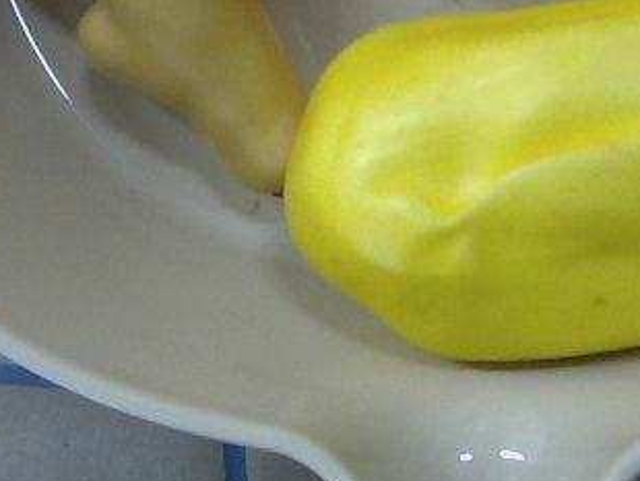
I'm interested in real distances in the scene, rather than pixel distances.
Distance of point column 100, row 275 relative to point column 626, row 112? ~97mm
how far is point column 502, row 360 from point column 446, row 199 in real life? That's roughly 30mm.
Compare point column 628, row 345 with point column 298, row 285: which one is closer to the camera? Closer: point column 628, row 345
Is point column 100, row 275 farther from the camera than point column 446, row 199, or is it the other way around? Point column 100, row 275, it's more distant.
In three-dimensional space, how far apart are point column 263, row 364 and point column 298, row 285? It comes to 27mm.
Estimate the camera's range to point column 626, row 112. Estimated at 139mm.
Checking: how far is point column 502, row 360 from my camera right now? 157mm.
